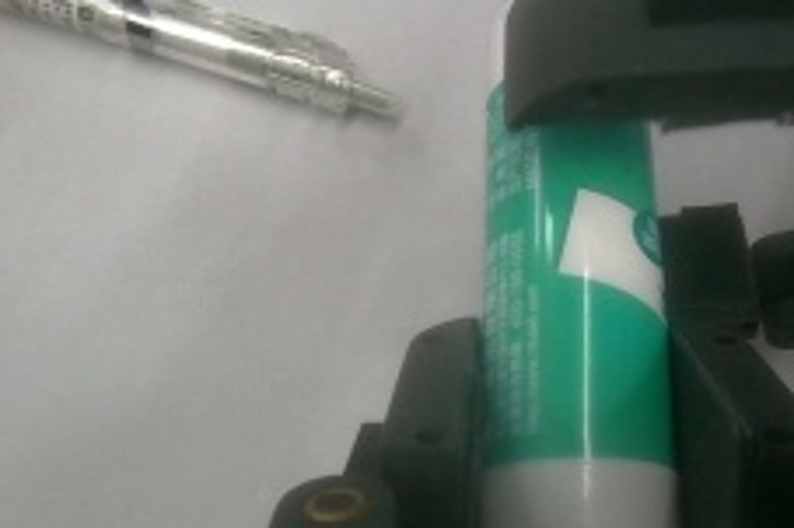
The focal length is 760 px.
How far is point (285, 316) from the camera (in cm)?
16.3
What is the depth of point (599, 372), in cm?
8.0
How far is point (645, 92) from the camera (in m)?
0.08
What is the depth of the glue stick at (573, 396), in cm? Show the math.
Physical size ≈ 1.9 cm
Edges: (487, 396), (666, 396)
Apparent size = 666 − 487 = 179 px
Depth = focal length × physical size / apparent size = 760 × 1.9 / 179 = 8.1 cm
